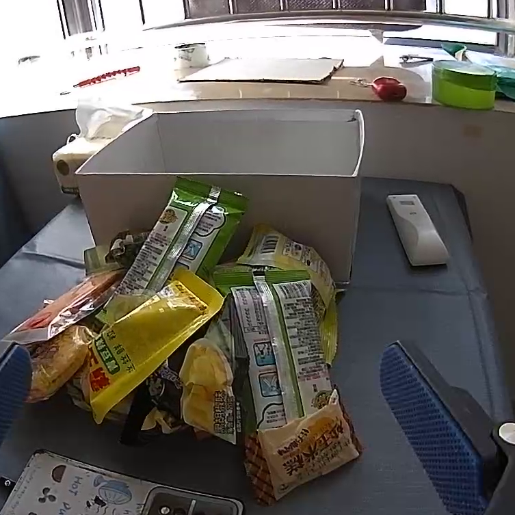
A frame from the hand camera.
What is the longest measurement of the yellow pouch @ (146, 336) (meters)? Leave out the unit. 0.113
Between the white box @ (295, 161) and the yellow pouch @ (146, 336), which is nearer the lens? yellow pouch
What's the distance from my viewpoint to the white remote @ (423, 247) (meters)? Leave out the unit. 0.395
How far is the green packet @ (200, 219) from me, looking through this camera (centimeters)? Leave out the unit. 35.2
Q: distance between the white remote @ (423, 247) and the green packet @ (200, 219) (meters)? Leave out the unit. 0.238
